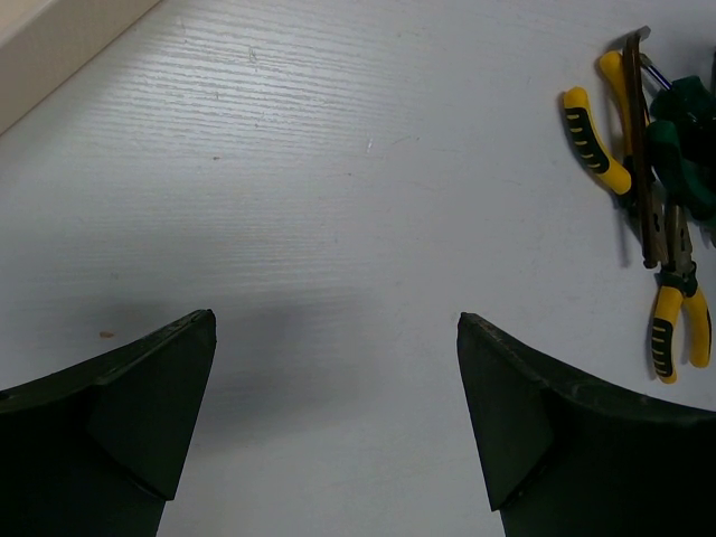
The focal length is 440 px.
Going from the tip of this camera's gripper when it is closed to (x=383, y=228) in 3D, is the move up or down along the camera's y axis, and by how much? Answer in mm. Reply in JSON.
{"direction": "up", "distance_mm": 42}

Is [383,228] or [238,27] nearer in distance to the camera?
[238,27]

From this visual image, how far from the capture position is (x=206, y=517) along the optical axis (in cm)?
25.4

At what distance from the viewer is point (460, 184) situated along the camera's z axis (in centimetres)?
26.5

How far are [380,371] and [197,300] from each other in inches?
4.69

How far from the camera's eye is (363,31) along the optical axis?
0.225m

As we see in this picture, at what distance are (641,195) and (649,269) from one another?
0.258ft

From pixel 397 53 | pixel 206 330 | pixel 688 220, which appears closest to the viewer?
pixel 206 330

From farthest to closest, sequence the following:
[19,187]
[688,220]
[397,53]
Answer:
[688,220] → [397,53] → [19,187]

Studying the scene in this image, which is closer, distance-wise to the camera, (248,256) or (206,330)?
(206,330)

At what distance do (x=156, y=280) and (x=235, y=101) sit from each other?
0.095 meters

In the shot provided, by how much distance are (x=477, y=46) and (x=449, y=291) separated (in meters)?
0.145

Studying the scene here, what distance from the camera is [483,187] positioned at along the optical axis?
0.271 meters

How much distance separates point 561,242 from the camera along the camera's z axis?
0.996 ft

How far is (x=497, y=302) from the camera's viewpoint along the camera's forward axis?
29.5 cm

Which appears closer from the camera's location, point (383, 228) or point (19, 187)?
point (19, 187)

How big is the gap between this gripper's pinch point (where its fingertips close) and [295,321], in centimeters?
10.1

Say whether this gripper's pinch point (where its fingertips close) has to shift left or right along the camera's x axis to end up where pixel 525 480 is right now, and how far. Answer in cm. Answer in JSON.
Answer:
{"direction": "right", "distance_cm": 4.1}

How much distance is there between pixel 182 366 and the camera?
0.405ft

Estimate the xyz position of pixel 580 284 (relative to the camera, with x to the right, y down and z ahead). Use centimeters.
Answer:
(16.9, 0.9, 31.9)

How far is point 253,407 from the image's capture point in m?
0.249

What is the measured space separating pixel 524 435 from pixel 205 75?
19.8 cm

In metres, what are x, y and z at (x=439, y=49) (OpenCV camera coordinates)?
(0.050, -0.124, 0.242)

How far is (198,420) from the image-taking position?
239 millimetres

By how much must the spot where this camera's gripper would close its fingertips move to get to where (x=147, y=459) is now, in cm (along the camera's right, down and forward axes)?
(-4.2, 2.7, -4.7)

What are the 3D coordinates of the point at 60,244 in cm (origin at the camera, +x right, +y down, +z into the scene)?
(-13.1, -1.3, 19.8)

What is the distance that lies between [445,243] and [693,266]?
0.225 m
